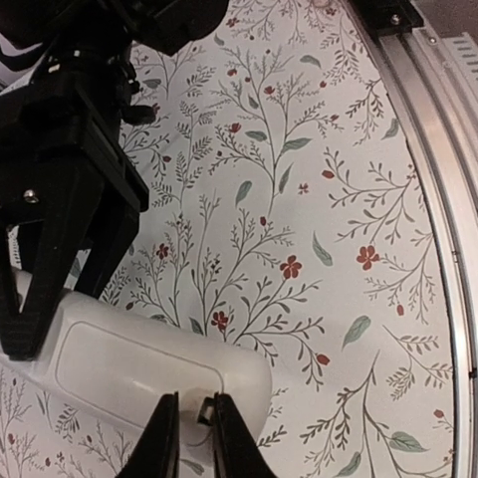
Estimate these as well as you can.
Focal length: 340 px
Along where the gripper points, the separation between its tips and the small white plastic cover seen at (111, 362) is 2 centimetres.
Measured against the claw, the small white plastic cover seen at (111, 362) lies left.
